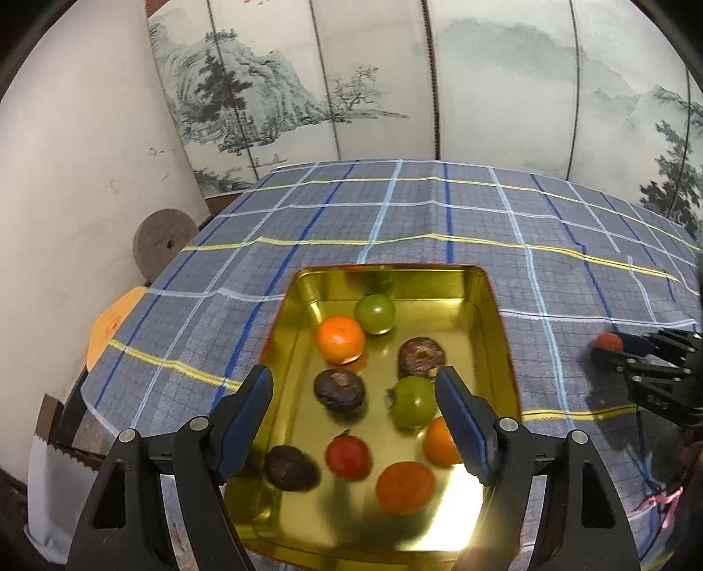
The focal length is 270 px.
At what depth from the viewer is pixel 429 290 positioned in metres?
0.256

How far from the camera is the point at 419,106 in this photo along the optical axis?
721 mm

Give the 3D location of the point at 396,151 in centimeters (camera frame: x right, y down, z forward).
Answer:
(16.8, -55.6, 91.0)

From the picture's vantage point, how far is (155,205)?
122.9cm

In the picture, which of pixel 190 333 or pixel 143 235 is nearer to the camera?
pixel 190 333

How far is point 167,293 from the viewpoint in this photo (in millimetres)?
346

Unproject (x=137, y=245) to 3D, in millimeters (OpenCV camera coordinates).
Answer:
(-1174, -286, 1110)

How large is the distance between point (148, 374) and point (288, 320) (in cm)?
20.2

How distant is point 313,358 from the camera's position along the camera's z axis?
0.790 feet

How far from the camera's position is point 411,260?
30.8 cm

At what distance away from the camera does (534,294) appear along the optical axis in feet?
0.820

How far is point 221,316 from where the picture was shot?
290mm

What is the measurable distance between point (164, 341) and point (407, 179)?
0.488 meters

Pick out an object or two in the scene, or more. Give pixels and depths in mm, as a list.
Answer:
- painted folding screen [438, 79]: 606 mm
- small red tomato [347, 457]: 152 mm
- green tomato [375, 313]: 228 mm
- round grey stone disc [164, 243]: 1264 mm
- orange mandarin [340, 339]: 213 mm

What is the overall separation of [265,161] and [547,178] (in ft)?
4.154

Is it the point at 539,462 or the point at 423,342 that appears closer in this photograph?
the point at 539,462

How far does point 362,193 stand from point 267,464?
43.4cm

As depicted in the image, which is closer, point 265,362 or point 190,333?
point 265,362
